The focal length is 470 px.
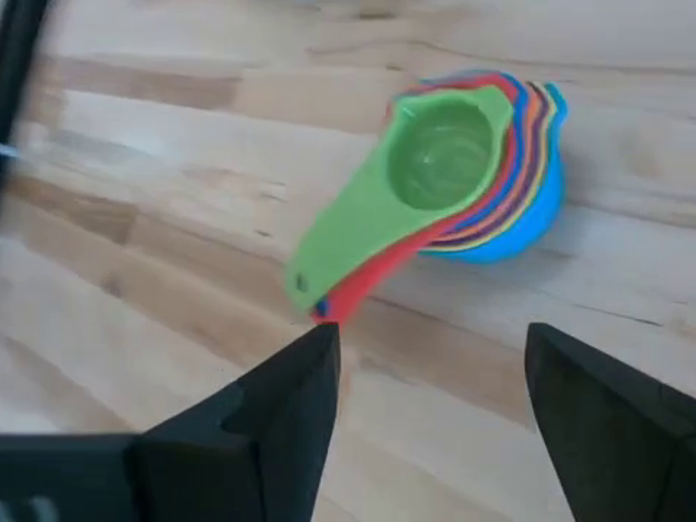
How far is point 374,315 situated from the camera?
279mm

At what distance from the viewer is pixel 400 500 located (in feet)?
0.826

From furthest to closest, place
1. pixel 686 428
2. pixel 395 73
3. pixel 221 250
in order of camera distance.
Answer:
pixel 221 250 → pixel 395 73 → pixel 686 428

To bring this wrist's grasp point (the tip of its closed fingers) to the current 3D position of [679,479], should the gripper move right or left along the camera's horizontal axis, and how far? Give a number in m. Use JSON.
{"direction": "right", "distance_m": 0.020}

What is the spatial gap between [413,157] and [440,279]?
8.0 centimetres

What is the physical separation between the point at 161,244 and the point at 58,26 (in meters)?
0.356

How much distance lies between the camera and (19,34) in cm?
59.3

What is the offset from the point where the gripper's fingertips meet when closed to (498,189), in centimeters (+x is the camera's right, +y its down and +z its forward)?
(3.8, -4.7, 7.1)

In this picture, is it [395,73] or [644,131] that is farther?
[395,73]

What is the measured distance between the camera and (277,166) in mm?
342

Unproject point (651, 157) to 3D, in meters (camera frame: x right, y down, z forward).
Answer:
(0.143, -0.049, 0.208)

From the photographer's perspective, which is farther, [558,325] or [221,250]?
[221,250]

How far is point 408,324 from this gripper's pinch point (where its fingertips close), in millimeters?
160

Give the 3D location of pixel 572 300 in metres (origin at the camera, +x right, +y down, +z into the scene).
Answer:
(0.109, 0.019, 0.219)

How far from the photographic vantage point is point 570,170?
228 mm

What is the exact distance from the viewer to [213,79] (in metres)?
0.400

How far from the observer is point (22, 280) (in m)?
0.522

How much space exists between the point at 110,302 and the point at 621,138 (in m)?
0.409

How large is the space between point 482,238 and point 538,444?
0.107 meters

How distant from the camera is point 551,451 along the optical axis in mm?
89

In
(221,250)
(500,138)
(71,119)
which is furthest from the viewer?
(71,119)

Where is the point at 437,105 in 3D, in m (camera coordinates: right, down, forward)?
(0.038, -0.066, 0.198)

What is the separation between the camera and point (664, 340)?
0.195 meters

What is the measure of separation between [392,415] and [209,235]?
20.0 centimetres

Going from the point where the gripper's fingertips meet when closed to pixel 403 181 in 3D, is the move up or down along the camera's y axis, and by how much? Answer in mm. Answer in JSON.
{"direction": "up", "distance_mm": 53}

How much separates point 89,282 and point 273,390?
17.38 inches

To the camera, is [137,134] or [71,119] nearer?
[137,134]
